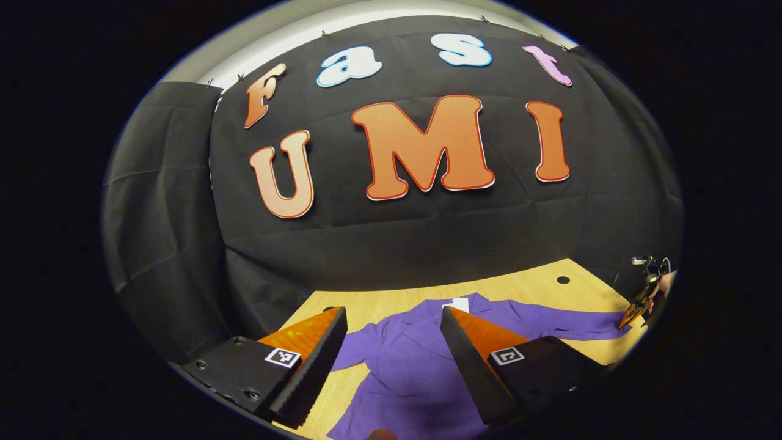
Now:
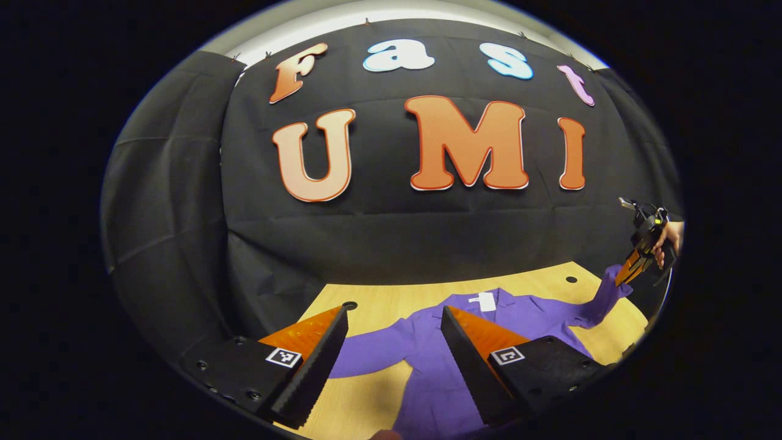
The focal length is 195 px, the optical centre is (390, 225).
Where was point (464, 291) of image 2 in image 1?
[440, 296]
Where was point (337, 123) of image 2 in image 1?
[296, 145]
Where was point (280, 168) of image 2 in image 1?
[259, 189]
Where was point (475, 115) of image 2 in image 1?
[424, 116]
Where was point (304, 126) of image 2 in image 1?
[271, 149]
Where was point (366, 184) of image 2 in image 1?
[329, 199]
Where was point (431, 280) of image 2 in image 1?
[408, 285]
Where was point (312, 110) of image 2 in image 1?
[279, 131]
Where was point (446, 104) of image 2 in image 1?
[392, 110]
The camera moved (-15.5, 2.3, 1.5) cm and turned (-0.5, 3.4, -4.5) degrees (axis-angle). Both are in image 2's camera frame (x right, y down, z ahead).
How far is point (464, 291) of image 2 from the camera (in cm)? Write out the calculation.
In image 1: (440, 296)
Lens distortion: too large to triangulate
Depth by eye ≈ 65.1 cm
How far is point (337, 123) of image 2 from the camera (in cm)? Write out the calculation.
In image 1: (296, 145)
Lens distortion: too large to triangulate
Depth by eye ≈ 52.0 cm
